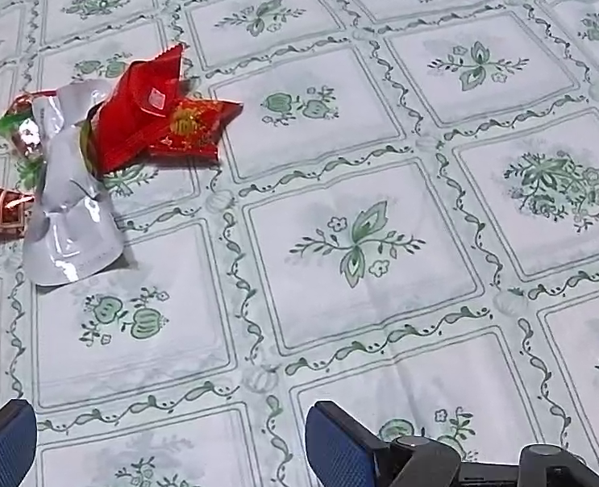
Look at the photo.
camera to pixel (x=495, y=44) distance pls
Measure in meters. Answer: Estimated at 0.311 m.
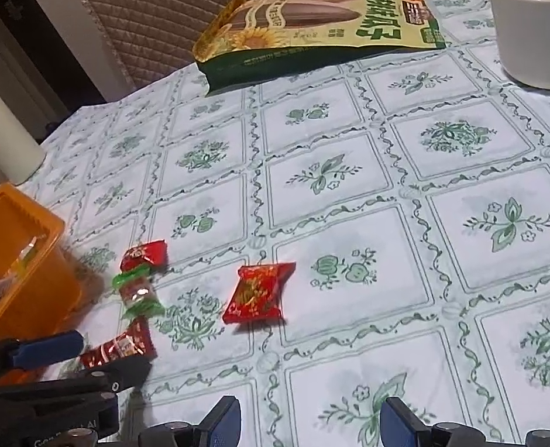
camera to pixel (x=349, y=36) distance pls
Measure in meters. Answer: Estimated at 0.408 m.
